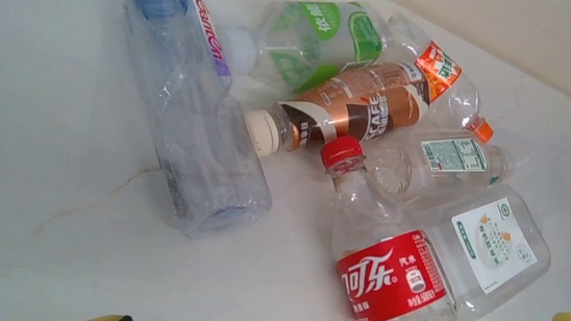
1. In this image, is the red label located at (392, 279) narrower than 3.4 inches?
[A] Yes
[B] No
[A]
